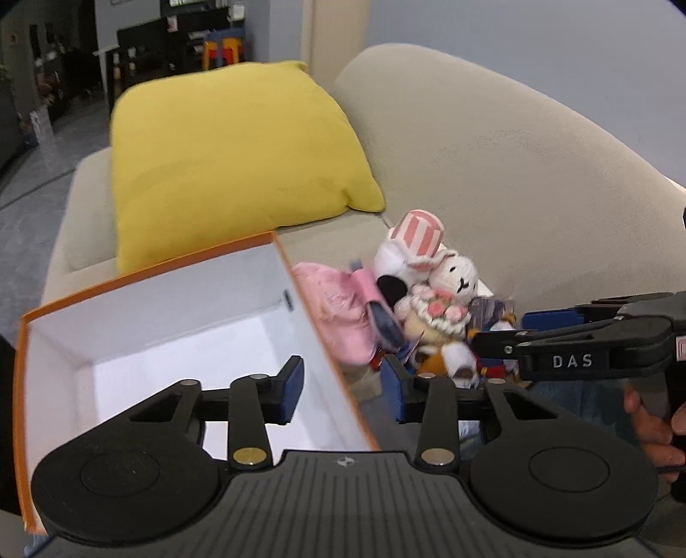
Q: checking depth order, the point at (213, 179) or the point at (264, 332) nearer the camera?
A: point at (264, 332)
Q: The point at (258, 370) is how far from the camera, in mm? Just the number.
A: 311
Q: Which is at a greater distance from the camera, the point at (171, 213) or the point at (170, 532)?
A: point at (171, 213)
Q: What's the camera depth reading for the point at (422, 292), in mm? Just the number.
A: 347
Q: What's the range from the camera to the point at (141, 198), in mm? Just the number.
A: 368
